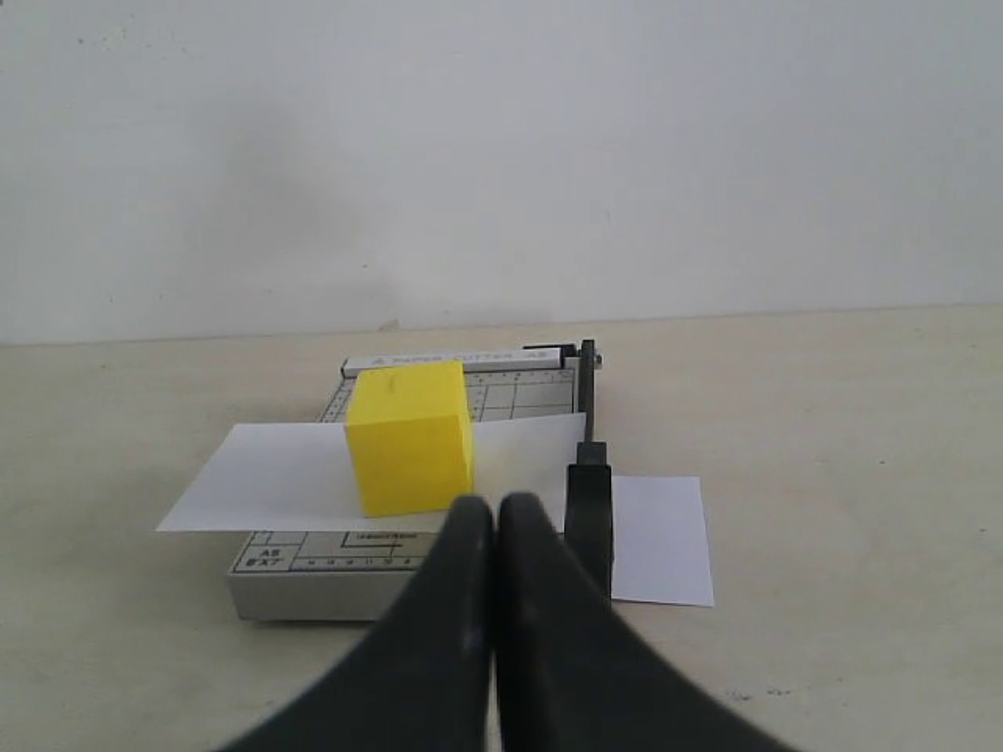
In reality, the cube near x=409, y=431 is 6.2 cm wide.
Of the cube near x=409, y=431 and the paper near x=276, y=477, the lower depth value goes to the cube.
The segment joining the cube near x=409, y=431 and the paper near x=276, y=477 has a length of 11.9 cm.
